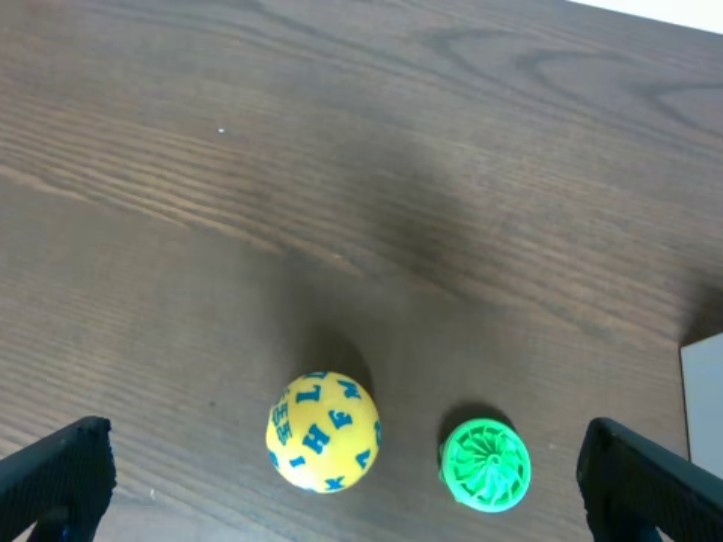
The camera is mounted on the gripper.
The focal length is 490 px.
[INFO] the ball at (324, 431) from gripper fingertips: 0.16 m
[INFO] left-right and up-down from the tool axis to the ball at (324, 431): left by 0.01 m, then down by 0.11 m
